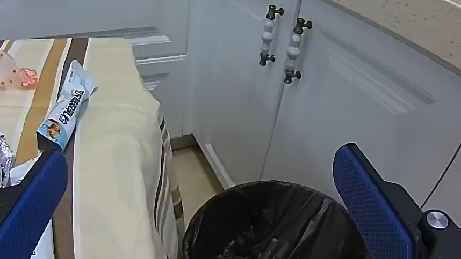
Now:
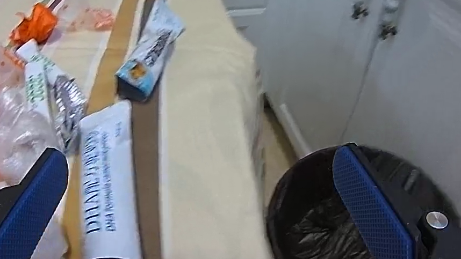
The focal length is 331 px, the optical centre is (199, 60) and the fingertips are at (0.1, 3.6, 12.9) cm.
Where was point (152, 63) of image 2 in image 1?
[66, 122]
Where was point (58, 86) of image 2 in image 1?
out of view
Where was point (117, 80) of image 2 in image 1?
[38, 137]
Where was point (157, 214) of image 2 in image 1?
[71, 244]
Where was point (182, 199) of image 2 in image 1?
[90, 233]
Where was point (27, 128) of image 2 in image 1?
out of view
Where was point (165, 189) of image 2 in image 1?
[76, 225]
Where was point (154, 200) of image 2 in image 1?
[68, 234]
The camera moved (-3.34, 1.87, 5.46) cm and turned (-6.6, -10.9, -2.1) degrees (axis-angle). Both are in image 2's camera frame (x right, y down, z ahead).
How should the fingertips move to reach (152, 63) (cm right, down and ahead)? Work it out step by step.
Match in image 1: (66, 122)
Lens distortion: too large to triangulate
Estimated depth ≈ 27.8 cm
Right of the camera = (x - centre x) × depth / focal length = (152 - 199) × 27.8 / 331 = -3.9 cm
Down from the camera = (y - centre y) × depth / focal length = (63 - 60) × 27.8 / 331 = 0.3 cm
Offset = (right, down, depth) - fingertips = (-3.9, 0.3, 27.8) - (0.1, 3.6, 12.9) = (-4.0, -3.3, 14.9) cm
If I closed now, would that point be between the fingertips? no
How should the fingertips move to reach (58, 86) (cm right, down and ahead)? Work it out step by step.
Match in image 1: out of view, so can't triangulate
Estimated depth ≈ 25.5 cm
Right of the camera ≈ -11.6 cm
Down from the camera ≈ 2.1 cm
Offset = (right, down, depth) - fingertips = (-11.6, 2.1, 25.5) - (0.1, 3.6, 12.9) = (-11.7, -1.5, 12.6) cm
If I closed now, would that point be between the fingertips? no
